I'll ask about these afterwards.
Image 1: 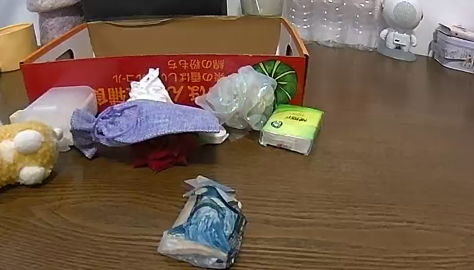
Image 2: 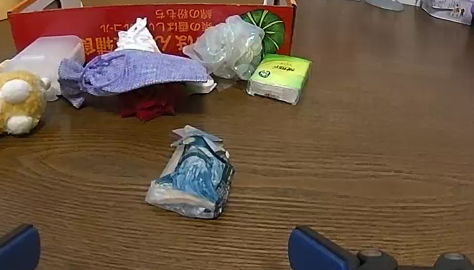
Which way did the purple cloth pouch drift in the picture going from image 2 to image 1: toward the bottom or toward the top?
toward the bottom
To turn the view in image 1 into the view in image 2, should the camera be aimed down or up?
down
